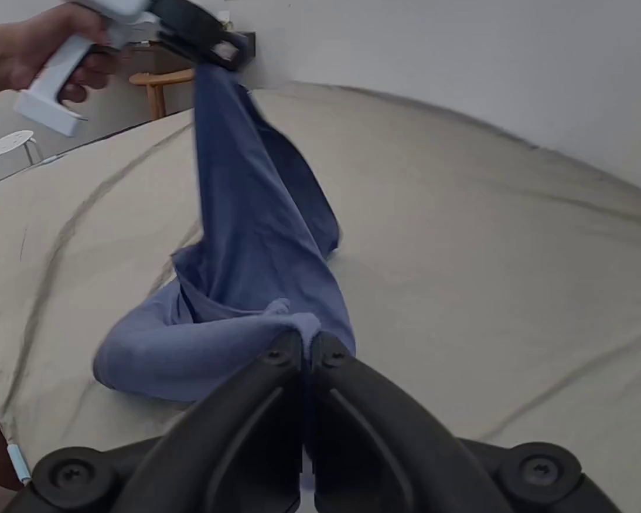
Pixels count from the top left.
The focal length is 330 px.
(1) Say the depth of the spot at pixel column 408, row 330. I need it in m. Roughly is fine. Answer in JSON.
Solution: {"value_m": 0.44}
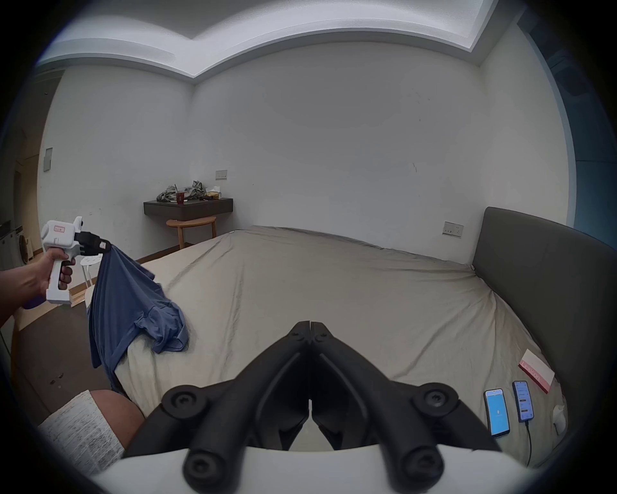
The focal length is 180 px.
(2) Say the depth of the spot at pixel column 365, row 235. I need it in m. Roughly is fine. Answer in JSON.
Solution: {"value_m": 1.38}
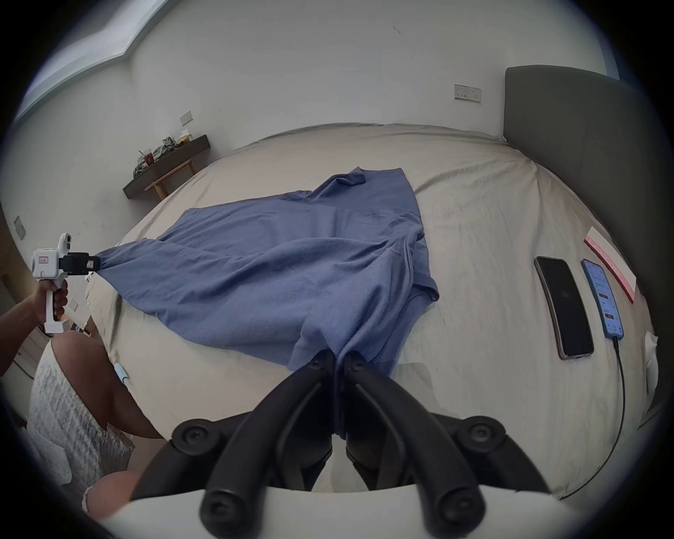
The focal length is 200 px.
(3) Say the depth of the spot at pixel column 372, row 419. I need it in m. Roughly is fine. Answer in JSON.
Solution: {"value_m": 0.06}
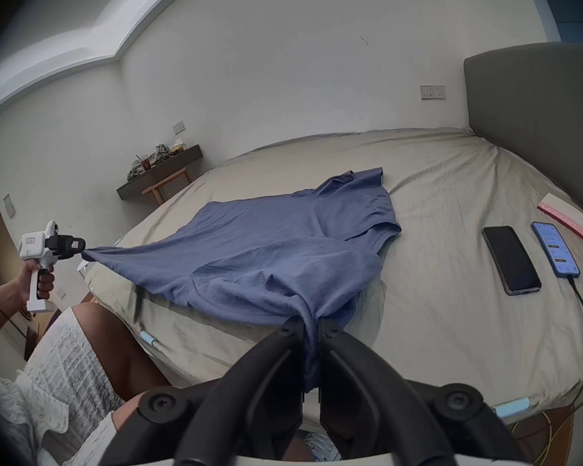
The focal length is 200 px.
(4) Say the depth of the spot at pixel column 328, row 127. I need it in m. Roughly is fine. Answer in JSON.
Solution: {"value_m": 1.32}
